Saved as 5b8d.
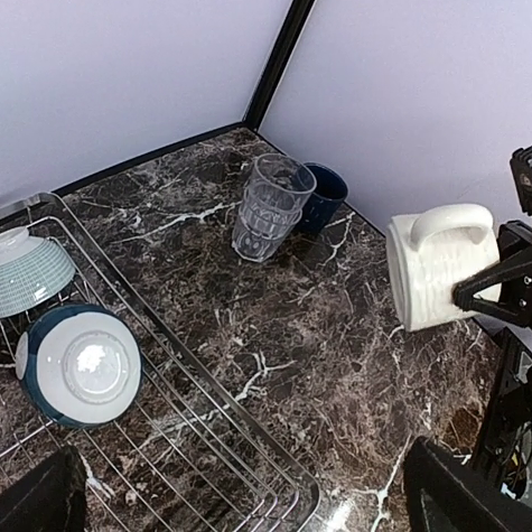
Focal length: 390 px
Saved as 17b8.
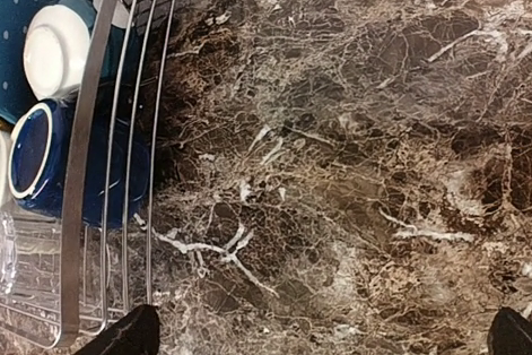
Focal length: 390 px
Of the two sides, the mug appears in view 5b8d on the right.
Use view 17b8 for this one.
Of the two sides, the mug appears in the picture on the left.
